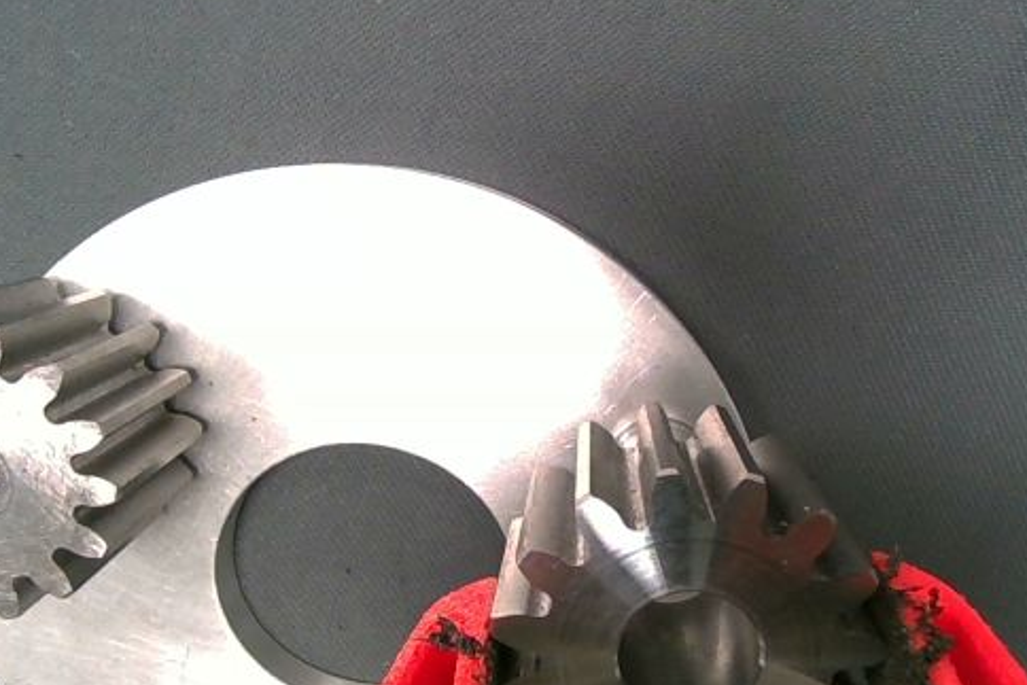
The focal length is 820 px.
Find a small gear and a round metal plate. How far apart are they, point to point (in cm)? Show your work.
Small gear: at (682, 590), depth ≈ 8.1 cm
Round metal plate: at (395, 308), depth ≈ 12.3 cm
Offset across the image ≈ 5.1 cm
Depth offset = 12.3 - 8.1 = 4.2 cm
Total distance = sqrt(offset across the image^2 + depth offset^2) = sqrt(5.1^2 + 4.2^2) = 6.6 cm
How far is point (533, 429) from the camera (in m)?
0.129
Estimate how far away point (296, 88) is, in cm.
12.1
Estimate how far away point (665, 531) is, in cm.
8.0
